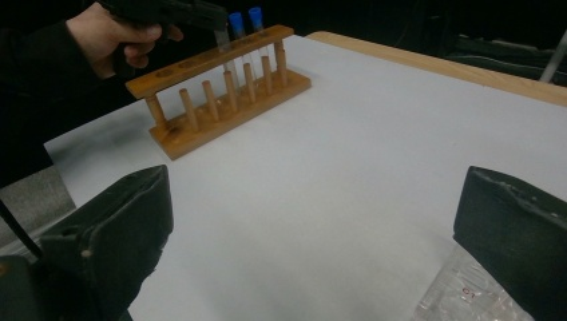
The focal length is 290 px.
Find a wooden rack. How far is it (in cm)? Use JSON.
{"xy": [182, 133], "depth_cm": 37.6}
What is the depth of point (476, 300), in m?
0.144
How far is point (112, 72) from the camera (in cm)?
36.1
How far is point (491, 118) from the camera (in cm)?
35.8
